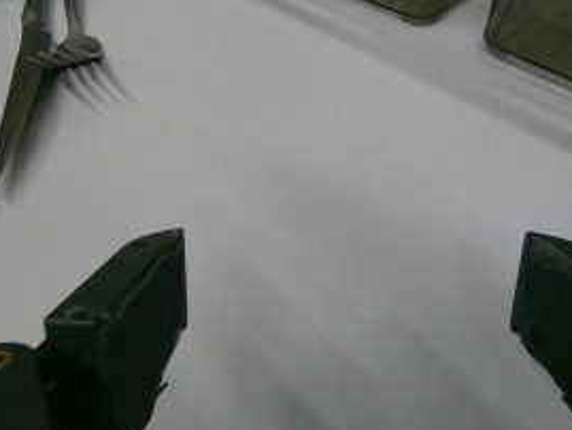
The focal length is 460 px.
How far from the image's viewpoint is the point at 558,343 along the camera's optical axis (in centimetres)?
8.0

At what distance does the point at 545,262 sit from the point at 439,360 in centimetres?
4.6

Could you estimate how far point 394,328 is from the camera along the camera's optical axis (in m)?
0.13

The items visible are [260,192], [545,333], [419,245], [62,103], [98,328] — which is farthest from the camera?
[62,103]

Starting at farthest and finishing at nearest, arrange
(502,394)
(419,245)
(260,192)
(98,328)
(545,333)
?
1. (260,192)
2. (419,245)
3. (502,394)
4. (545,333)
5. (98,328)

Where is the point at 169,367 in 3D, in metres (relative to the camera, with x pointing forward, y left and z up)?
(0.127, 0.032, -0.042)

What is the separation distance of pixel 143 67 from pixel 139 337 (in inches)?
6.85

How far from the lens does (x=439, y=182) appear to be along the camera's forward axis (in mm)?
156

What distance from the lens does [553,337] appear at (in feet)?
0.27

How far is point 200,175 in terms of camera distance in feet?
0.56

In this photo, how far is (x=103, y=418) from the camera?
0.213 feet

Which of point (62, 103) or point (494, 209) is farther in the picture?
point (62, 103)

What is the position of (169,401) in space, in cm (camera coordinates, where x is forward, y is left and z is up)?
(12.2, 3.1, -4.9)

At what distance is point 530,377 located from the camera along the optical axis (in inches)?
4.47

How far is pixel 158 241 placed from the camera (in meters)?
0.09

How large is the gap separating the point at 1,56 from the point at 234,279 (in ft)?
0.61

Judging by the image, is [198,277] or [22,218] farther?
[22,218]

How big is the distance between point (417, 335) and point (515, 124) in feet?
0.31

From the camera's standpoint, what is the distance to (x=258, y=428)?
0.12 m

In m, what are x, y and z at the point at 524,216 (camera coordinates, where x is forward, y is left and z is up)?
(0.143, -0.076, 0.000)

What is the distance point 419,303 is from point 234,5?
7.31 inches

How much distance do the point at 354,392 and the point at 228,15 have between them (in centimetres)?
19.4

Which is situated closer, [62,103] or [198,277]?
[198,277]
